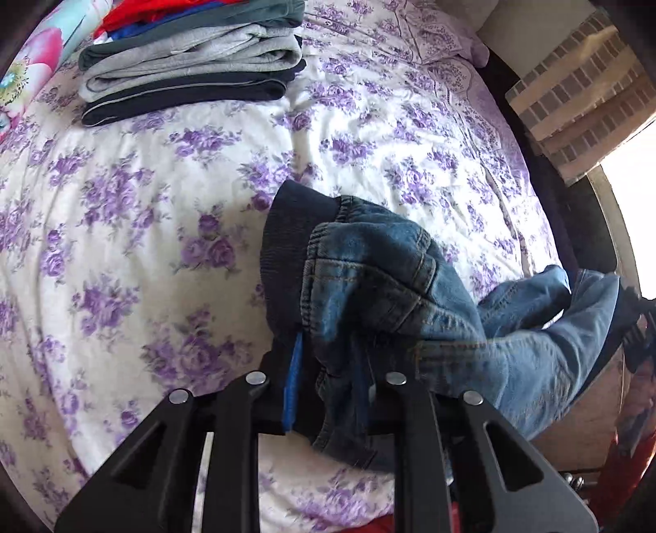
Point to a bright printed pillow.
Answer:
(36,66)

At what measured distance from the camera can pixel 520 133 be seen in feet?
1.44

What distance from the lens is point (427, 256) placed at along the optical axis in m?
0.11

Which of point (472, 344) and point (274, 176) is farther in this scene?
point (274, 176)

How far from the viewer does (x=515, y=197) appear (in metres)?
0.37

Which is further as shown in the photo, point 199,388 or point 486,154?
point 486,154

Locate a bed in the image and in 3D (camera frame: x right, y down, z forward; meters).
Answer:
[143,204], at (-0.145, -0.051, 0.158)

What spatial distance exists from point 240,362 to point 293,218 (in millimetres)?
101

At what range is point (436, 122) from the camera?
1.134 feet

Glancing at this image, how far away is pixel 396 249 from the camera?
0.352 feet

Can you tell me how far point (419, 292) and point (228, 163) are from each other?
18.1 centimetres

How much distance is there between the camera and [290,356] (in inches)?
3.51

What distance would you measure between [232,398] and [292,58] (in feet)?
1.00

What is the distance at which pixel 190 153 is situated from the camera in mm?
180

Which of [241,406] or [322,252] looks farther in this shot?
[322,252]

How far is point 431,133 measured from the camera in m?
0.33

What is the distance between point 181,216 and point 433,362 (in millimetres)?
192

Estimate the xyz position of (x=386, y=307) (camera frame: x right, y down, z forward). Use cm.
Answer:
(2.7, 1.7, 11.0)

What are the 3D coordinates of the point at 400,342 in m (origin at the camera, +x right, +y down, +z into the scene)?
(0.035, 0.034, 0.110)
